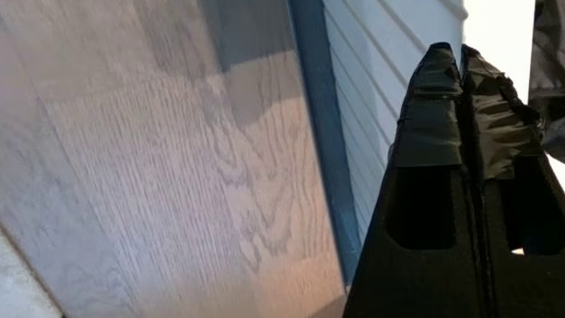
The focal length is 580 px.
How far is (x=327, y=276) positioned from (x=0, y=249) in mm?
378

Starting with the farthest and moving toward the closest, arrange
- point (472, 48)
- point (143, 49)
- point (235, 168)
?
1. point (235, 168)
2. point (143, 49)
3. point (472, 48)

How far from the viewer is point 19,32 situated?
1.730 ft

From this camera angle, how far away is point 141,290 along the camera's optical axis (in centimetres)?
73.8

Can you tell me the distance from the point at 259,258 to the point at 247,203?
9.5 cm

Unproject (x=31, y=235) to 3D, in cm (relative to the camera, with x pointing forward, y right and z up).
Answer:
(65.5, -24.6, -7.4)

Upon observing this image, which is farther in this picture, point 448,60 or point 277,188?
point 277,188

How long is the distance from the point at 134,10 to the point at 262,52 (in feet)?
0.40

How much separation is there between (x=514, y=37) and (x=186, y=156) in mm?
535

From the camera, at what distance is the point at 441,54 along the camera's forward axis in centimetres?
12.9

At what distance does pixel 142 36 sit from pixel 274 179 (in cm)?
22.3

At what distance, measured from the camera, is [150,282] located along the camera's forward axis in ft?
2.41

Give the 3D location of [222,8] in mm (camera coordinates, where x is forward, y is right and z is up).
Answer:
(547, -54, 140)

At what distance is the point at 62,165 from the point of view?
0.61 meters

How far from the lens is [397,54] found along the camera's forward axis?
0.594 ft

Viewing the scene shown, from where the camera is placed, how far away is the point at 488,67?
0.12 meters

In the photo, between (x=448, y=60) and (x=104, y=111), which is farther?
(x=104, y=111)

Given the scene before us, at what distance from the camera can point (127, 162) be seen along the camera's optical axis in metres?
0.63

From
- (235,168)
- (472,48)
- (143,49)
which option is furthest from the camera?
(235,168)

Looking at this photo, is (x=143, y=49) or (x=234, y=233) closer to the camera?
(x=143, y=49)

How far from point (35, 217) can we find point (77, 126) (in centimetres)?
11.5

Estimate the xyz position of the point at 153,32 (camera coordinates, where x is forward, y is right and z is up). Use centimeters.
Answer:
(54.9, -11.4, 11.5)

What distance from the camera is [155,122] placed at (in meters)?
0.61
